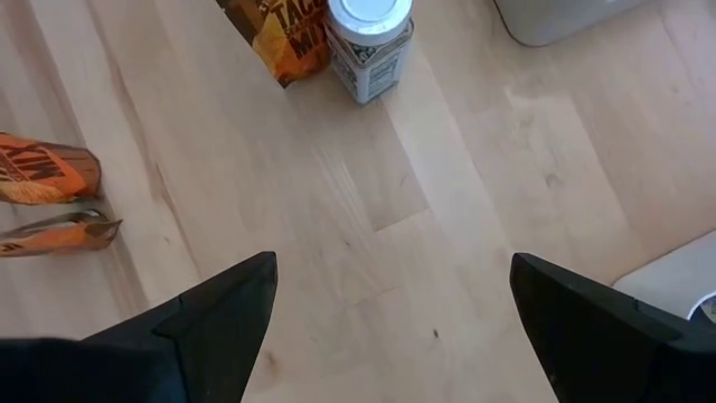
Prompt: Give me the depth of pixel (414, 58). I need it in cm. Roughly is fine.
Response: 29 centimeters.

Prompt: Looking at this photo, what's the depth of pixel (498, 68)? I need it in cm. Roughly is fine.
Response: 29 centimeters.

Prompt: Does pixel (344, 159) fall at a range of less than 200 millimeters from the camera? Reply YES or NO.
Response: NO.

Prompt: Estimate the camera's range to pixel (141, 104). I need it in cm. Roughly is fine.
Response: 29 centimeters.

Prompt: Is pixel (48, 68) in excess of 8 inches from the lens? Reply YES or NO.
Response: YES.

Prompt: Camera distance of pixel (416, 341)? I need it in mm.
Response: 281 millimeters.

